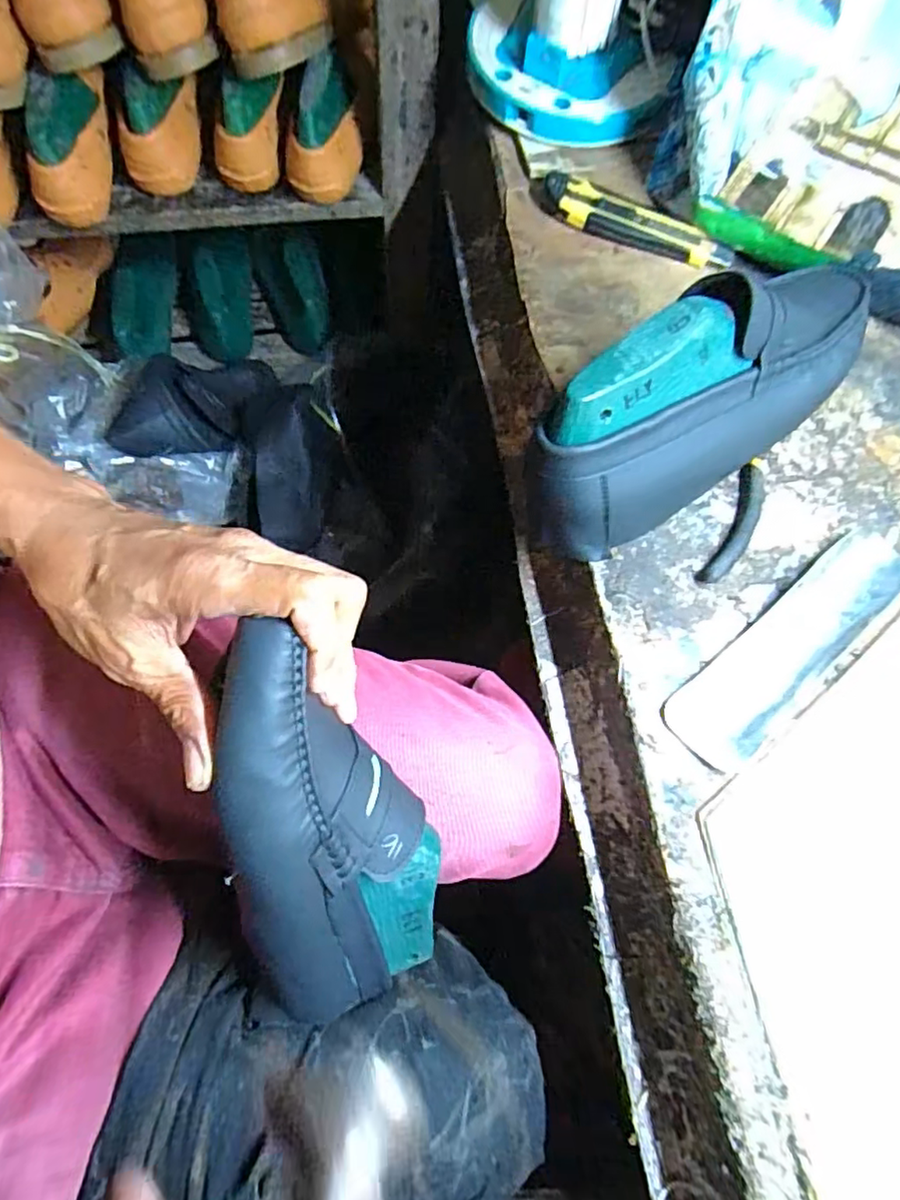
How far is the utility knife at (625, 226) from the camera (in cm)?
48.9
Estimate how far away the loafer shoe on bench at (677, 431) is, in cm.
39.0
